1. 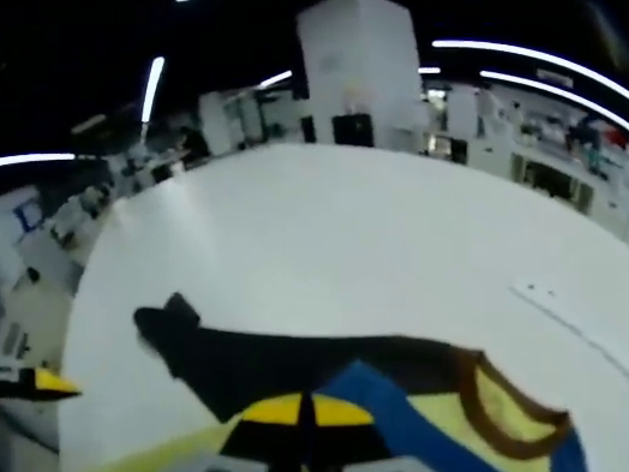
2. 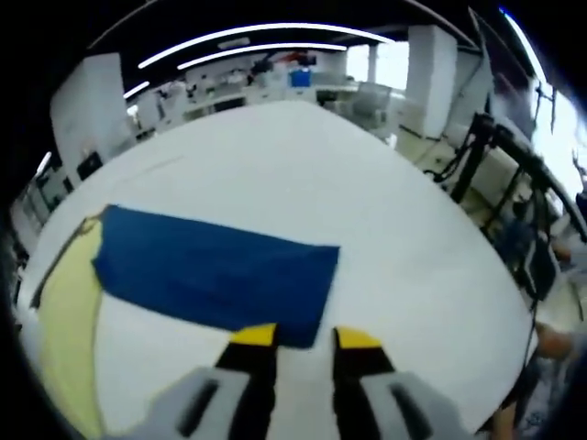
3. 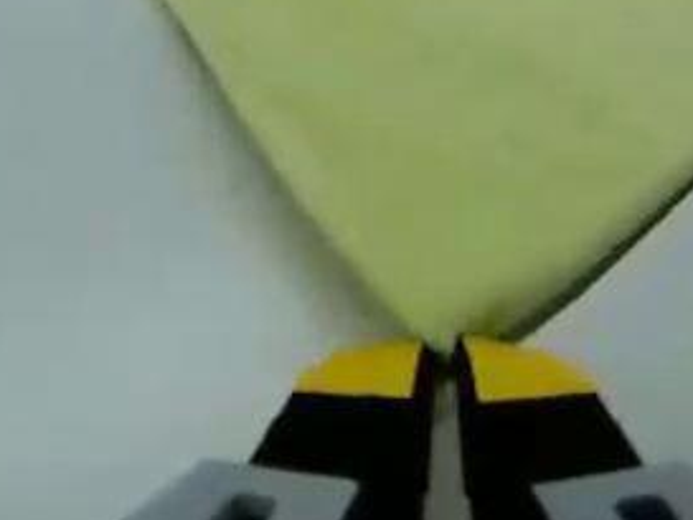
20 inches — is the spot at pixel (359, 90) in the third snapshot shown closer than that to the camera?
Yes

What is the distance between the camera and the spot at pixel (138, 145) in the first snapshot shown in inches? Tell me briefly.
It's roughly 154.9 inches from the lens.

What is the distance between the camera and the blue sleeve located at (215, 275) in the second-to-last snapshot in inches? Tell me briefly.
The depth is 6.0 inches.

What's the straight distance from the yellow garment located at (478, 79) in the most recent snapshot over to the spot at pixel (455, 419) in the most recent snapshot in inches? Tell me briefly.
Straight line: 4.8 inches.

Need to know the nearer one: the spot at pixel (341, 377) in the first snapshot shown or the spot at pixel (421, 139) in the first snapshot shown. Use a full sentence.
It's the spot at pixel (341, 377) in the first snapshot shown.

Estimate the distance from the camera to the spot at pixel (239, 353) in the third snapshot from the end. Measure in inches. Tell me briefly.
The depth is 8.5 inches.

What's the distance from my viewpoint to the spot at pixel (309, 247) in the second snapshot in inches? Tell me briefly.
The depth is 6.7 inches.

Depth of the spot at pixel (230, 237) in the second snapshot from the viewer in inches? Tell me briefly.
7.1 inches.

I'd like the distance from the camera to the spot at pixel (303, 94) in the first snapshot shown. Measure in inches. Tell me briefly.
Approximately 112.4 inches.

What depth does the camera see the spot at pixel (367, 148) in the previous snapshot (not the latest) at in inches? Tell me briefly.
About 12.7 inches from the camera.

